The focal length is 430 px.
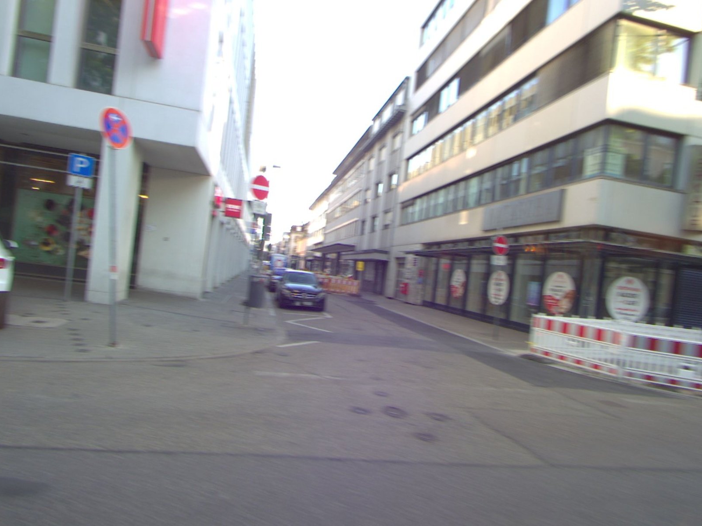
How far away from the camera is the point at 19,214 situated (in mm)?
12723

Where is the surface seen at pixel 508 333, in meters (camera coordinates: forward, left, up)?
(15.99, -5.79, -2.51)

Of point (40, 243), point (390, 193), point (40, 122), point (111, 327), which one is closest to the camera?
point (111, 327)

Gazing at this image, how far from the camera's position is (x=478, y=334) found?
15.5 meters

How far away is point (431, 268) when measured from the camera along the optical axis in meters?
26.6

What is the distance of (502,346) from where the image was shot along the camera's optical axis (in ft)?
42.3

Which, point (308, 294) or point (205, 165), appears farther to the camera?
point (308, 294)

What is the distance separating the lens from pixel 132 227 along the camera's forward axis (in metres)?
10.8

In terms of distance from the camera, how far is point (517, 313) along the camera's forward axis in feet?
56.4

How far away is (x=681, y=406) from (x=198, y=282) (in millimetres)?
12303

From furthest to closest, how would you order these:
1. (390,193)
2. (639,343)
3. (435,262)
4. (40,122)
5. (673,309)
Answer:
(390,193), (435,262), (673,309), (40,122), (639,343)

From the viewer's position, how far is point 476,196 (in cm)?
2099

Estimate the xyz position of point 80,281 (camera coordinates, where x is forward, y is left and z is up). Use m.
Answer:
(13.06, 8.29, -0.55)

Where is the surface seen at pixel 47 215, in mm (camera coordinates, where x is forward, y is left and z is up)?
(12900, 9169, 1380)

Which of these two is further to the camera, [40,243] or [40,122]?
[40,243]

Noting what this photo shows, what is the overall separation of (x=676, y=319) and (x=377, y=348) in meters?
10.6

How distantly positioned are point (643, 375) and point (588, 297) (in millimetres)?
4754

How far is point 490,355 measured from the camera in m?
10.7

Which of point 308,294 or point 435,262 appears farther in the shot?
point 435,262

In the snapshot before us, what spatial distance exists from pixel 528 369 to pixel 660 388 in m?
3.71

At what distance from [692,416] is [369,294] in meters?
29.1

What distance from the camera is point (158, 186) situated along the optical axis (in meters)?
13.3

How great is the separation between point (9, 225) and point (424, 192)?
68.0 feet
